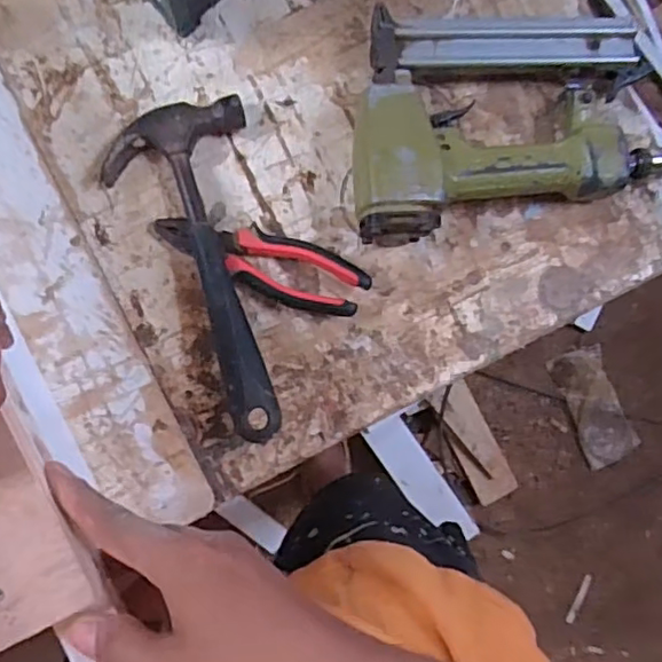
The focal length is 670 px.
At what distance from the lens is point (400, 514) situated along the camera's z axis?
0.625 metres

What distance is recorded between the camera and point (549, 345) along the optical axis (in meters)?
1.350

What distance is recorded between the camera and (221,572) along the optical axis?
28.8 cm

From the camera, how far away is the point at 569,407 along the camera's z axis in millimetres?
1326

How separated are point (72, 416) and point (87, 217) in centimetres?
14.9

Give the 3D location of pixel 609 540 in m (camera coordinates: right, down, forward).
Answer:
(0.556, 0.417, 1.358)

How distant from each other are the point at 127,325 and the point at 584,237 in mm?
361

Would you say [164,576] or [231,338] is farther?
[231,338]

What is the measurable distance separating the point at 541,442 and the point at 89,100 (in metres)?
1.094

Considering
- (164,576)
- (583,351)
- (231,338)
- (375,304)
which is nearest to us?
(164,576)

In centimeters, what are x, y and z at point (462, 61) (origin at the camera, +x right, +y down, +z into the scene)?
(9.8, -20.1, 50.2)

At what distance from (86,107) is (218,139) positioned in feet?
0.333

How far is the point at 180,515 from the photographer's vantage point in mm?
497

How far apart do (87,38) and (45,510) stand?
0.362m

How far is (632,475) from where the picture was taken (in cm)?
134.6

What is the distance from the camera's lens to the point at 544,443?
1.330m

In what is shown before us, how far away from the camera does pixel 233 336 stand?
0.468 m

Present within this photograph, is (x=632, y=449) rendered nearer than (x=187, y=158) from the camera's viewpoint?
No

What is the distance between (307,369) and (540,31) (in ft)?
1.027

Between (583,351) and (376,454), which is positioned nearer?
(376,454)

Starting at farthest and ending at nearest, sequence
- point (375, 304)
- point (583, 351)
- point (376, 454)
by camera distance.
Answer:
point (583, 351), point (376, 454), point (375, 304)

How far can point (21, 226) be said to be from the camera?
0.492 metres

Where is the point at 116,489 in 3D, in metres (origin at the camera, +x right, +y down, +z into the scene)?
(-0.159, 0.118, 0.497)
